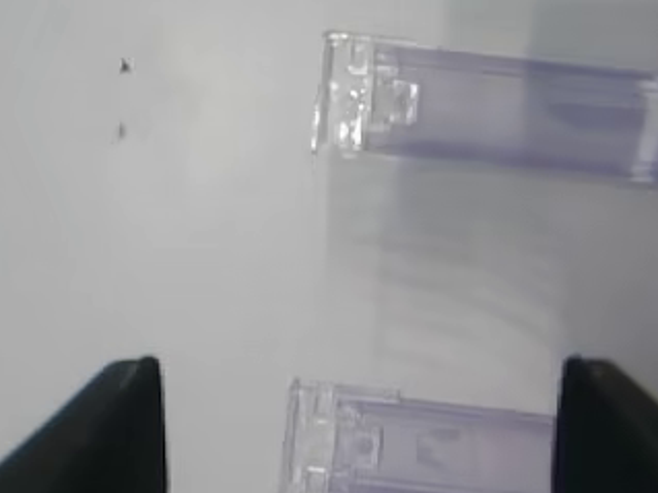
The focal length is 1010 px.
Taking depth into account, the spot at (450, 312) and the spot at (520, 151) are 5.6 cm apart.
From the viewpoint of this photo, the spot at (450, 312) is 32.8 cm away.
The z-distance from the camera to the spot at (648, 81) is 31.0 cm.
